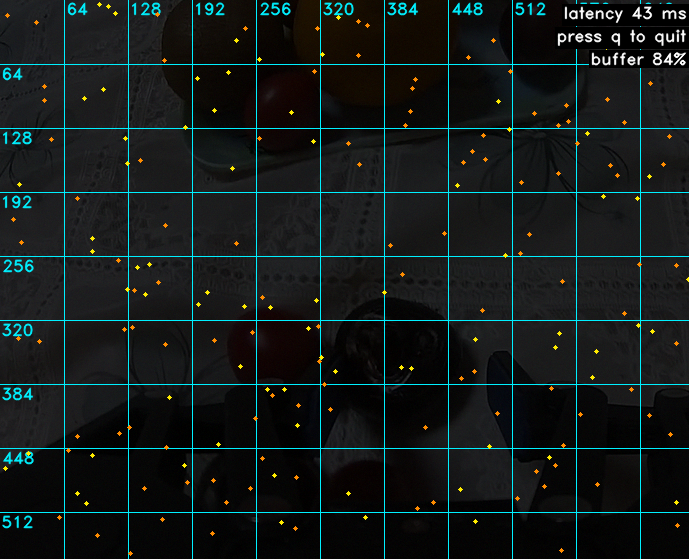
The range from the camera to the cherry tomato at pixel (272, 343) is 17 cm.
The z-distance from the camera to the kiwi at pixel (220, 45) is 20 cm.
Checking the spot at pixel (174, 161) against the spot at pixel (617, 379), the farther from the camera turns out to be the spot at pixel (174, 161).
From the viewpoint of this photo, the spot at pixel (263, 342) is 17 cm away.
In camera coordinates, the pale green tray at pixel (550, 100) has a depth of 21 cm.
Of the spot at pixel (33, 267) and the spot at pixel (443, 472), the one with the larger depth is the spot at pixel (33, 267).
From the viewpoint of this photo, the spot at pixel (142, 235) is 21 cm away.
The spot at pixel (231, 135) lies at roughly 22 cm from the camera.
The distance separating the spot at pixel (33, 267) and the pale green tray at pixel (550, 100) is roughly 25 cm.
